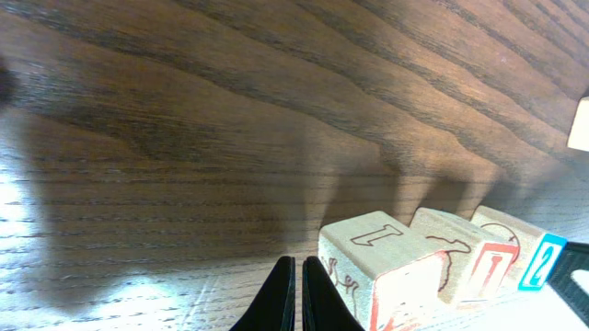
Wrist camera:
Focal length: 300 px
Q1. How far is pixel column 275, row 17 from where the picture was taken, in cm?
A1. 7.9 centimetres from the camera.

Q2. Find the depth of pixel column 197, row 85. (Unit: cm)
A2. 7.5 centimetres.

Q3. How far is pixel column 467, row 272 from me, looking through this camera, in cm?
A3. I'd estimate 10.7 centimetres.

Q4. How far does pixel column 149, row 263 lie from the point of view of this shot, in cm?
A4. About 8.3 centimetres from the camera.

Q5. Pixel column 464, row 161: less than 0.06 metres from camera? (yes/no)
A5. no

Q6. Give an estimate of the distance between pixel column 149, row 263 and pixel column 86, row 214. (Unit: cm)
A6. Estimated: 2.1 centimetres.

